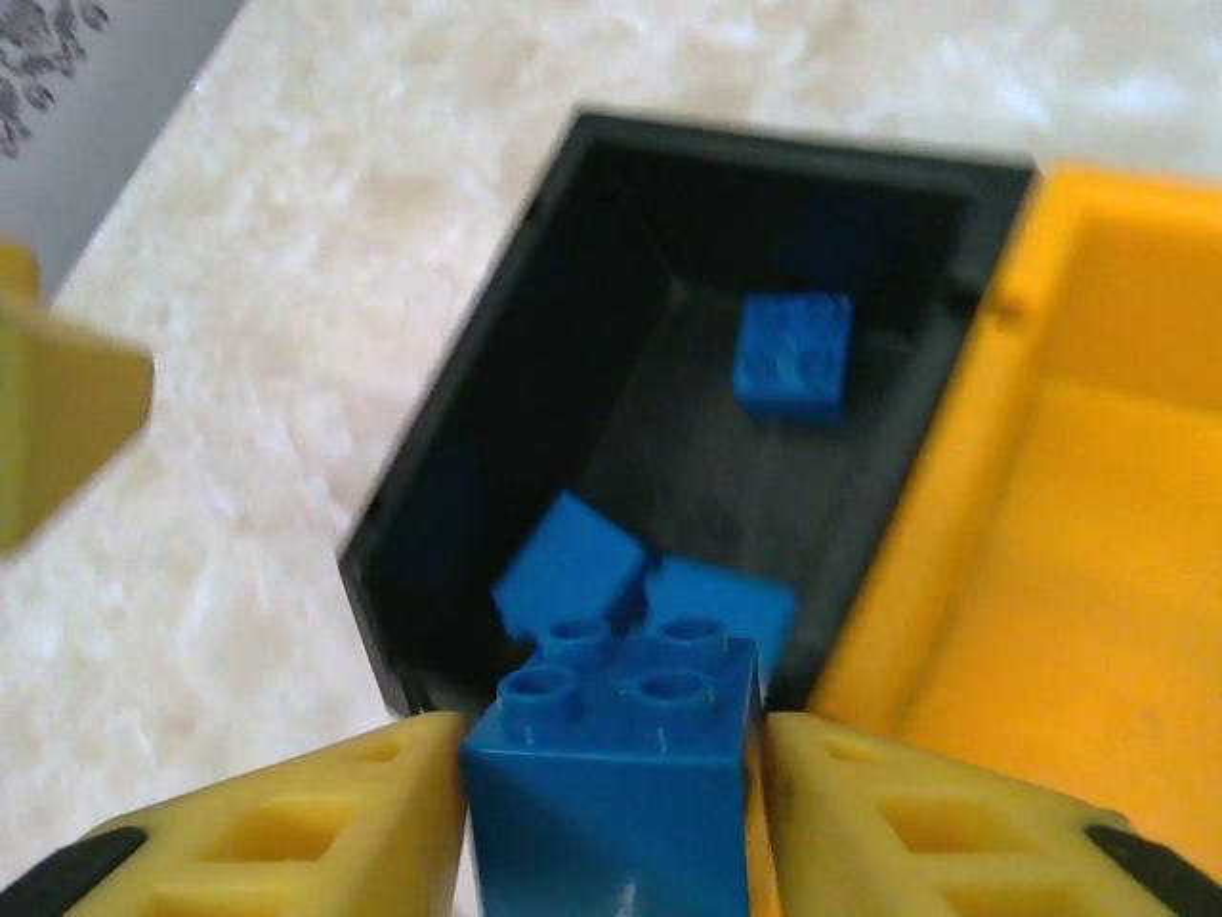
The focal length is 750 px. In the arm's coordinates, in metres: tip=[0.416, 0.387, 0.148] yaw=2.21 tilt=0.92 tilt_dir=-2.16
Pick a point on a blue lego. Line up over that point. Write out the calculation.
Blue lego: at (611, 793)
Where the gripper would land: (616, 750)
Gap right in the picture ≈ 0.003 m
Gap up in the picture ≈ -0.005 m
Picture right, in the arm's axes = (cos(yaw), sin(yaw)) = (cos(2.21), sin(2.21)) = (-0.597, 0.803)
Picture up, in the arm's axes = (-sin(yaw), cos(yaw)) = (-0.803, -0.597)
Move = gap right × picture right + gap up × picture up = 0.003 × (-0.597, 0.803) + (-0.005) × (-0.803, -0.597) = (0.002, 0.005) m
Target = tip + move = (0.416, 0.387) + (0.002, 0.005) = (0.418, 0.392) m
Length of the move = √(0.002² + 0.005²) = 0.005 m
Lined up before moving (within 0.02 m)? 0.005 < 0.02, so yes
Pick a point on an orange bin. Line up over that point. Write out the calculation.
Orange bin: at (1070, 574)
Where the gripper would land: (616, 750)
Gap right in the picture ≈ 0.073 m
Gap up in the picture ≈ 0.044 m
Picture right, in the arm's axes = (cos(yaw), sin(yaw)) = (cos(2.21), sin(2.21)) = (-0.597, 0.803)
Picture up, in the arm's axes = (-sin(yaw), cos(yaw)) = (-0.803, -0.597)
Move = gap right × picture right + gap up × picture up = 0.073 × (-0.597, 0.803) + 0.044 × (-0.803, -0.597) = (-0.079, 0.032) m
Target = tip + move = (0.416, 0.387) + (-0.079, 0.032) = (0.337, 0.419) m
Length of the move = √((-0.079)² + 0.032²) = 0.085 m
Lined up before moving (within 0.02 m)? 0.085 ≥ 0.02, so no
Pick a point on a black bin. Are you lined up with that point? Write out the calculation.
Black bin: at (478, 440)
Where the gripper would land: (616, 750)
Gap right in the picture ≈ -0.070 m
Gap up in the picture ≈ 0.084 m
Picture right, in the arm's axes = (cos(yaw), sin(yaw)) = (cos(2.21), sin(2.21)) = (-0.597, 0.803)
Picture up, in the arm's axes = (-sin(yaw), cos(yaw)) = (-0.803, -0.597)
Move = gap right × picture right + gap up × picture up = -0.070 × (-0.597, 0.803) + 0.084 × (-0.803, -0.597) = (-0.026, -0.106) m
Target = tip + move = (0.416, 0.387) + (-0.026, -0.106) = (0.390, 0.281) m
Length of the move = √((-0.026)² + (-0.106)²) = 0.109 m
Lined up (within 0.02 m)? 0.109 ≥ 0.02, so no
